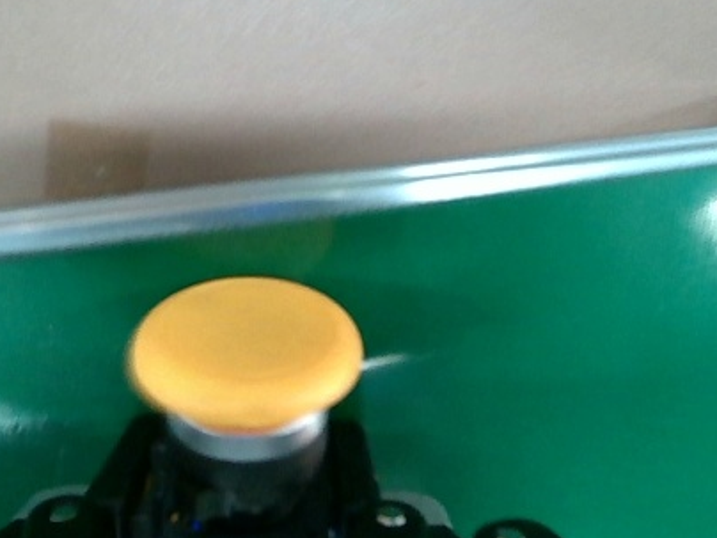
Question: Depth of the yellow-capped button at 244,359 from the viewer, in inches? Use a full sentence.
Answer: In this image, the depth of the yellow-capped button at 244,359 is roughly 4.9 inches.

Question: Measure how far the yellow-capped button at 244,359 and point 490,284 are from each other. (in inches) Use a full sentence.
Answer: The direct distance between the yellow-capped button at 244,359 and point 490,284 works out to 2.1 inches.

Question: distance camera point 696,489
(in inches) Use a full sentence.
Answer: The estimated depth of point 696,489 from the camera is 6.5 inches.

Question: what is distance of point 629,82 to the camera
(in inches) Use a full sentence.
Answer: In this image, the depth of point 629,82 is roughly 8.0 inches.

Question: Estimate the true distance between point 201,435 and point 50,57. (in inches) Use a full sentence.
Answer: The Euclidean distance from point 201,435 to point 50,57 measures 4.8 inches.

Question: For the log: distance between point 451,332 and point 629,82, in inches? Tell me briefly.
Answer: Straight-line distance, point 451,332 to point 629,82: 4.2 inches.

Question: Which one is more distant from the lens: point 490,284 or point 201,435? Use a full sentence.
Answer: When point 490,284 and point 201,435 are compared by camera distance, the farther is point 490,284.

